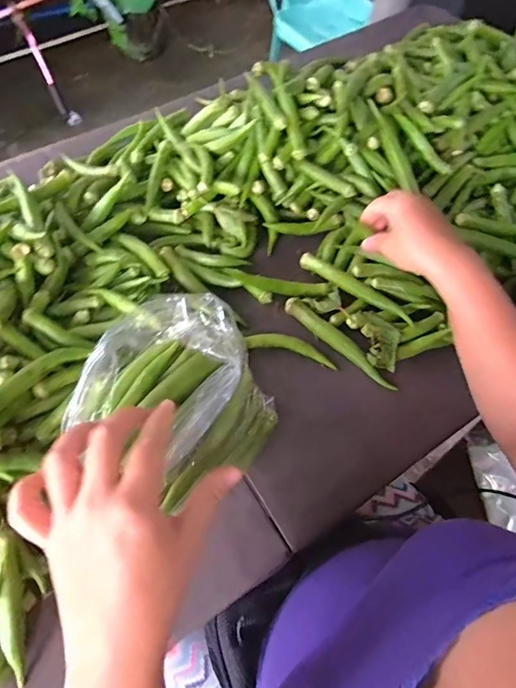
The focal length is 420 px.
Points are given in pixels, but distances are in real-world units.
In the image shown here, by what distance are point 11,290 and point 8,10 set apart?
191.4cm

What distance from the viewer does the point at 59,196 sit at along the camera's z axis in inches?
22.89

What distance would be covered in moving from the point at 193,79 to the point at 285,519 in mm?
2195

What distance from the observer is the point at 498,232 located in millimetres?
539

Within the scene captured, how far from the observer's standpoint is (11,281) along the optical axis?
48.9 cm

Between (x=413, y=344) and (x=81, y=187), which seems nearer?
(x=413, y=344)

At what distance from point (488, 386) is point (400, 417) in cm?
10.8

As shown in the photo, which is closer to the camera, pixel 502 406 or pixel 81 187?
pixel 502 406

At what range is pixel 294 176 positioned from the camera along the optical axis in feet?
1.98

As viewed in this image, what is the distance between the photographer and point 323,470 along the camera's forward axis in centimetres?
48.2

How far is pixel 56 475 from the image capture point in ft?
0.81

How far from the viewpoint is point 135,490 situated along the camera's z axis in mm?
235

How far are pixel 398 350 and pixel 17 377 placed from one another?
428 mm

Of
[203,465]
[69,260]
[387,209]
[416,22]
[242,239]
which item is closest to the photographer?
[203,465]

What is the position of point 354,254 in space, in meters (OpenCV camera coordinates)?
(0.133, -0.123, 0.571)

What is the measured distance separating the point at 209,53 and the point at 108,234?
6.177ft

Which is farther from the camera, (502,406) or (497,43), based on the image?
(497,43)

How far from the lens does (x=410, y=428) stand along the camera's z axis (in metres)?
0.49

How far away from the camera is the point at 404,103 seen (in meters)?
0.57

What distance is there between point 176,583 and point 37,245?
1.385ft

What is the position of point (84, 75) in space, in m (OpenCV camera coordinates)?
(-0.818, -1.265, 1.958)

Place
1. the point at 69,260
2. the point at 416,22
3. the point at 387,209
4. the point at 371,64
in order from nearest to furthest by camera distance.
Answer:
1. the point at 387,209
2. the point at 69,260
3. the point at 371,64
4. the point at 416,22

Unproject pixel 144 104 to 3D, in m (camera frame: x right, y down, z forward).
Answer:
(-0.574, -1.208, 2.095)
